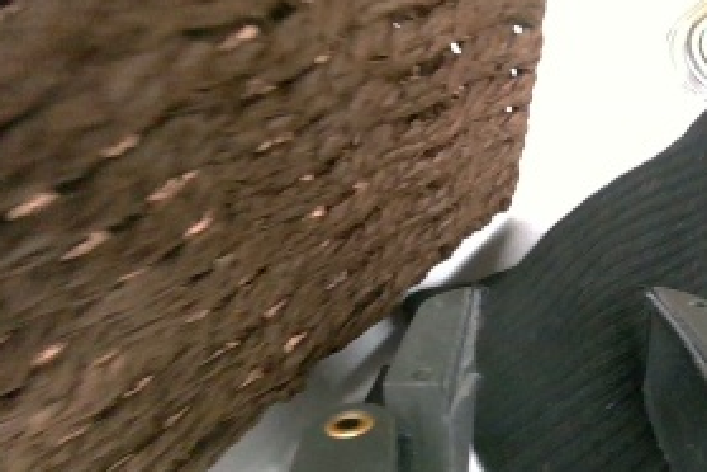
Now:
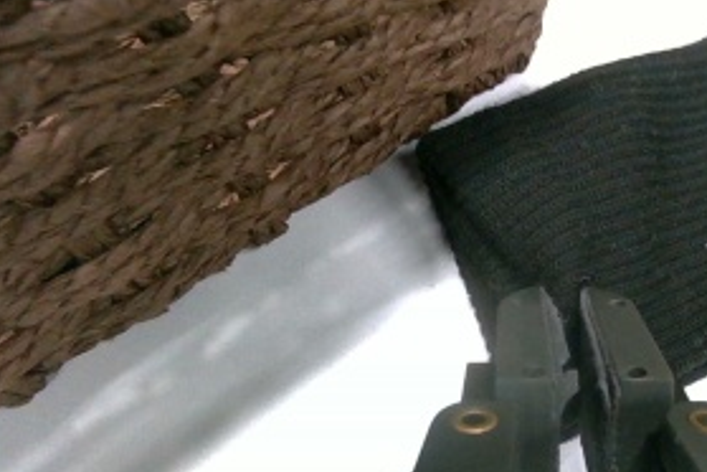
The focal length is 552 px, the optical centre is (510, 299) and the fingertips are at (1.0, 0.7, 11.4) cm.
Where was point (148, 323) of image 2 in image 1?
out of view
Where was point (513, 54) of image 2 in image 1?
[496, 200]
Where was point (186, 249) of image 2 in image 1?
[218, 423]
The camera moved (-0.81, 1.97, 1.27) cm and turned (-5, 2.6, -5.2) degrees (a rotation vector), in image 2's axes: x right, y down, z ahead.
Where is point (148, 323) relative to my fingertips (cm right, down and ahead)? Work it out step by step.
Same point in image 1: out of view, so can't triangulate
Estimated depth ~ 11.1 cm
Right of the camera = (x - centre x) * depth / focal length = (148 - 510) * 11.1 / 552 = -7.3 cm
Down from the camera = (y - centre y) * depth / focal length = (323 - 299) * 11.1 / 552 = 0.5 cm
From the fingertips = (right, down, depth) - fingertips = (-7.3, 0.5, 11.1) - (1.0, 0.7, 11.4) = (-8.3, -0.2, -0.3) cm
Between the fingers? no
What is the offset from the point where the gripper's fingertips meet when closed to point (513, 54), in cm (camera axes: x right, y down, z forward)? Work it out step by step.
Same point in image 1: (496, 200)
Lens distortion: small
Corrected for the turn = (496, 200) rotated by (5, -2.6, 5.2) degrees = (482, 147)
Disparity in y = 147 - 54 = 93 px
Pixels from centre = 147 - 299 = -152 px
Depth = (focal length * move down - pixels from centre * move ahead) / disparity = (552 * 1.97 - (-152) * 1.27) / 93 = (1087.44 - (-193.04)) / 93 = 1280.48 / 93 = 13.8 cm
Right of the camera = (x - centre x) * depth / focal length = (513 - 510) * 13.8 / 552 = 0.1 cm
Down from the camera = (y - centre y) * depth / focal length = (54 - 299) * 13.8 / 552 = -6.1 cm
From the fingertips = (right, down, depth) - fingertips = (0.1, -6.1, 13.8) - (1.0, 0.7, 11.4) = (-0.9, -6.8, 2.4) cm
Between the fingers? no
